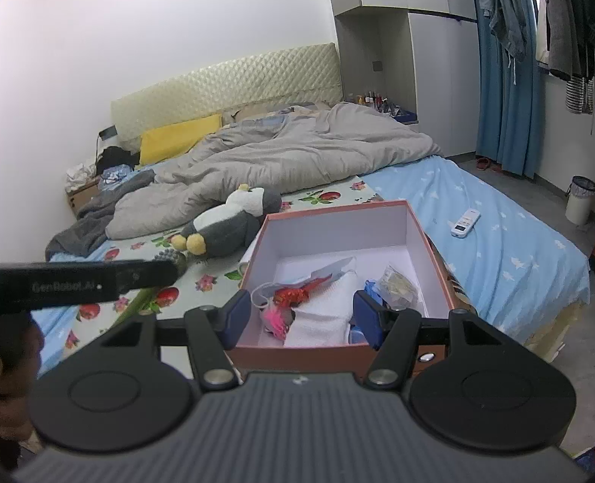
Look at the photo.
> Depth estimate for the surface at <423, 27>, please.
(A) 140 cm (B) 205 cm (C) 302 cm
A
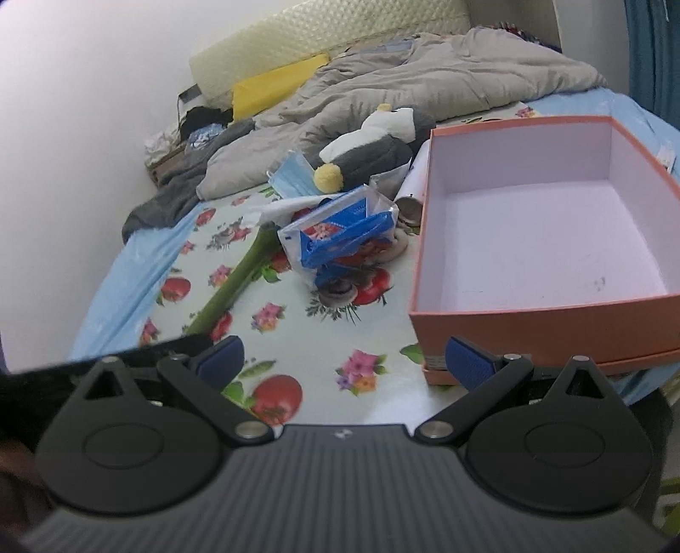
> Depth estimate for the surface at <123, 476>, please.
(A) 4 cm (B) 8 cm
A
